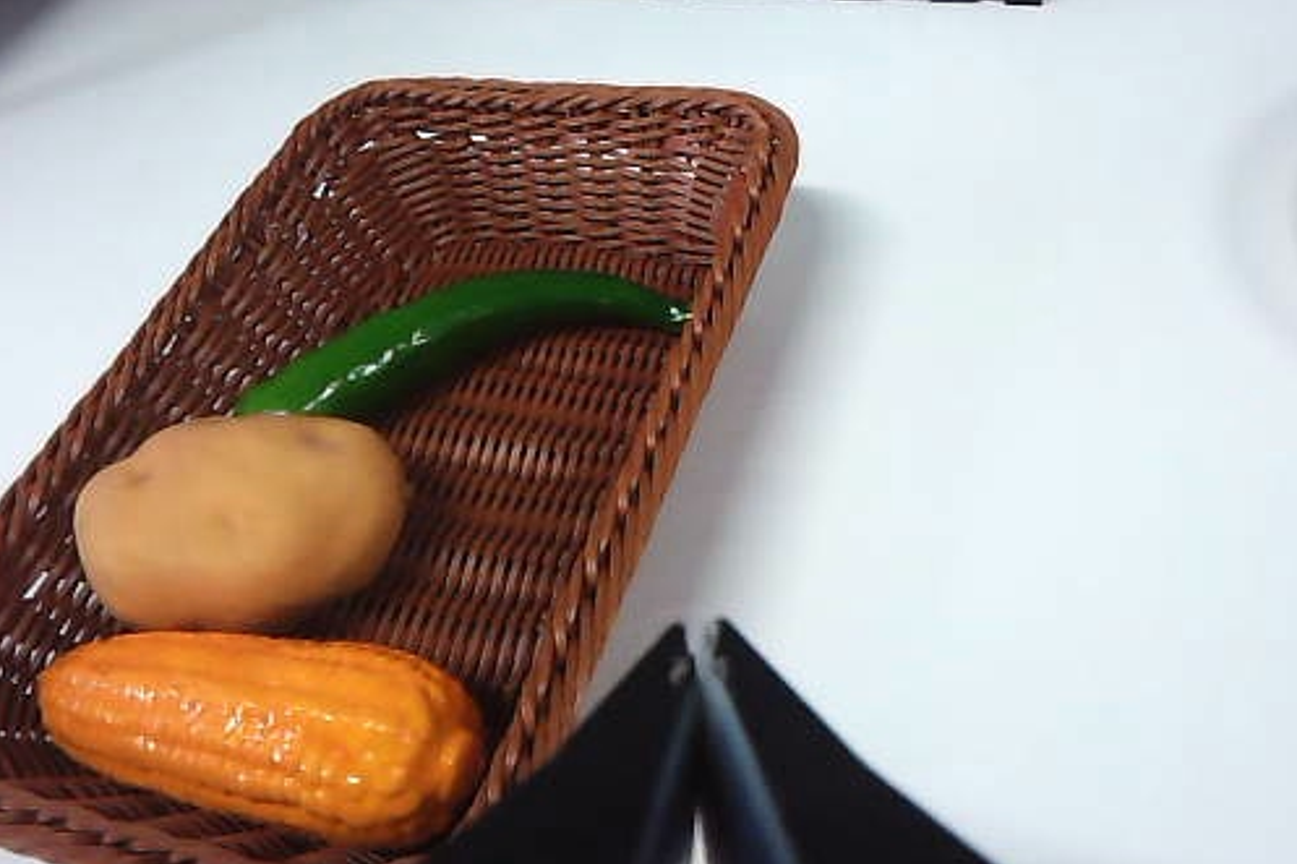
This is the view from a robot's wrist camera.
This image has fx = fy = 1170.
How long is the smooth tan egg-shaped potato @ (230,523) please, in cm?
about 9.0 cm
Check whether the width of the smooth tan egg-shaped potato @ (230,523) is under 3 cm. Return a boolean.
false
